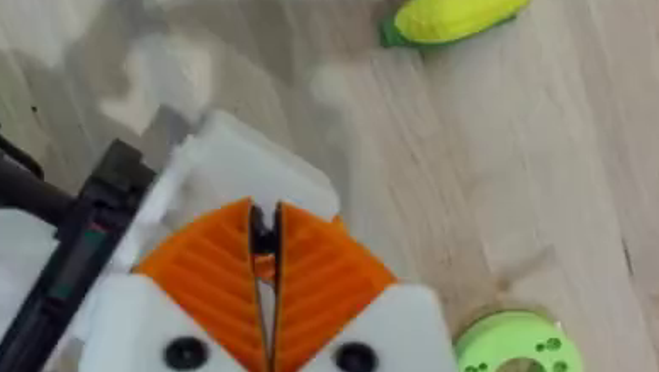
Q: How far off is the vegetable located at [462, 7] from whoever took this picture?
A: Approximately 362 millimeters.
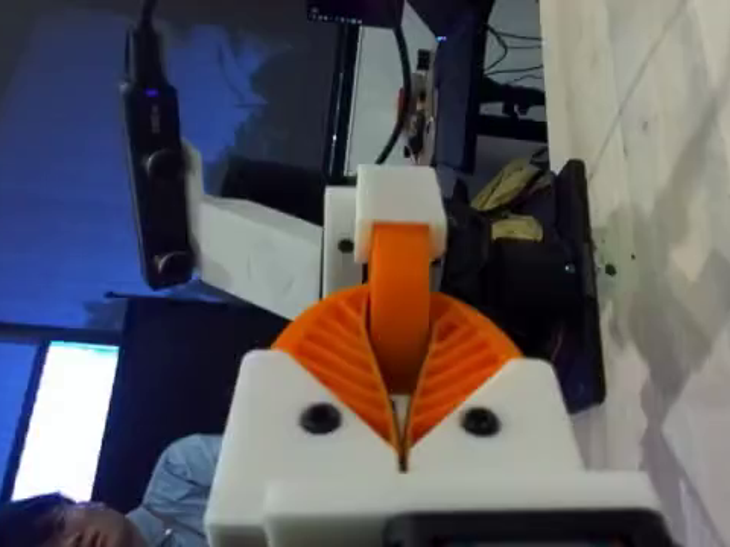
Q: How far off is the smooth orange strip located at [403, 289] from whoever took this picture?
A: Approximately 176 millimeters.
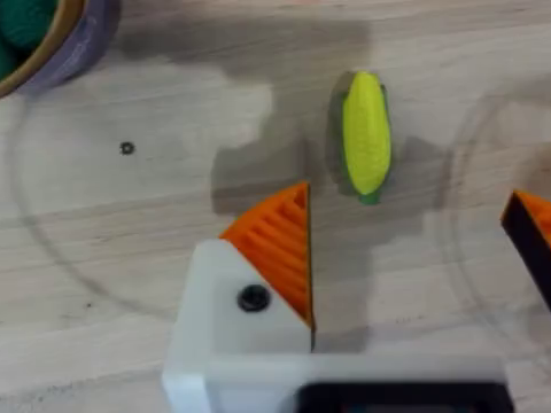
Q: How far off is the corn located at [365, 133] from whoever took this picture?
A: Approximately 295 millimeters.
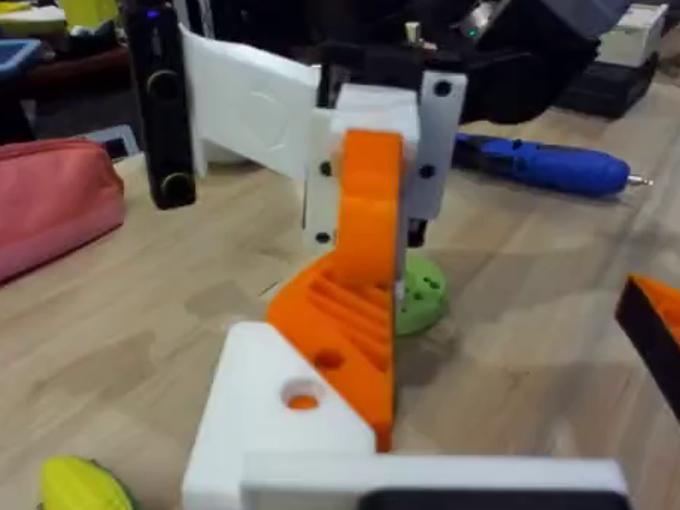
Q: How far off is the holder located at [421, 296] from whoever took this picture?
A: Approximately 416 millimeters.
